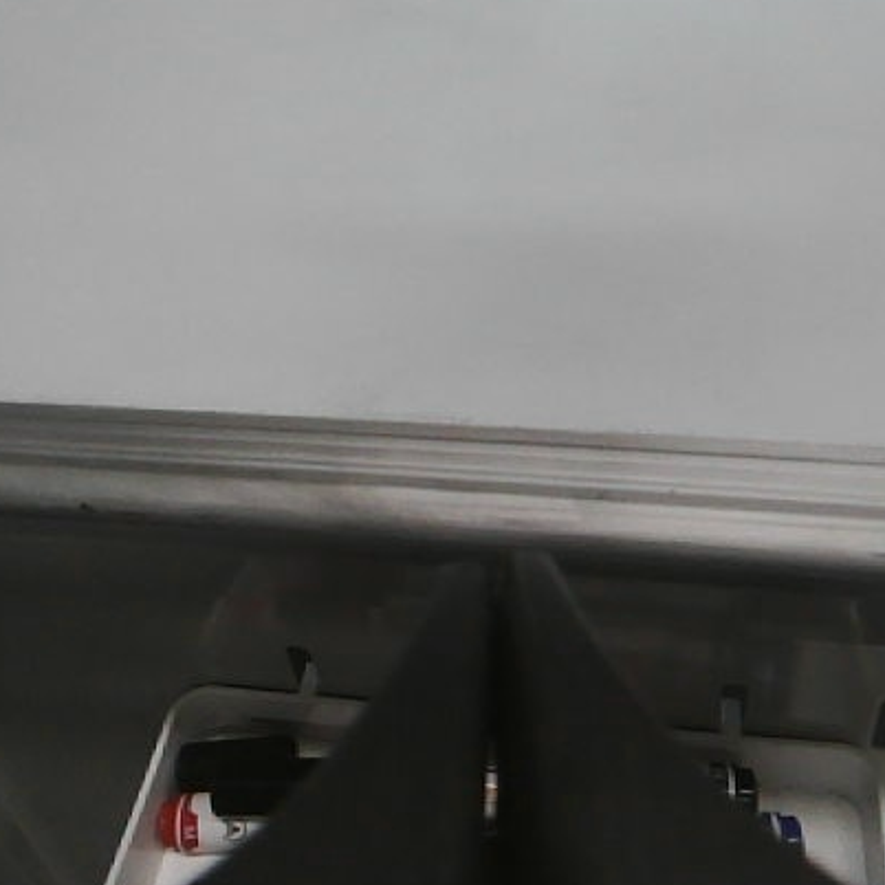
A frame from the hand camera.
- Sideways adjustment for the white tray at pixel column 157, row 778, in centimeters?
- Best guess: 9.6 centimeters to the left.
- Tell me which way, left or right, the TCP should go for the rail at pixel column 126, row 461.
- Going by the photo, left.
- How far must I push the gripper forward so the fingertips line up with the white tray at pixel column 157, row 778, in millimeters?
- It's 145 millimeters.
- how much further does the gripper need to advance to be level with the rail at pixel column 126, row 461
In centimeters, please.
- Estimated 7.7 centimeters.
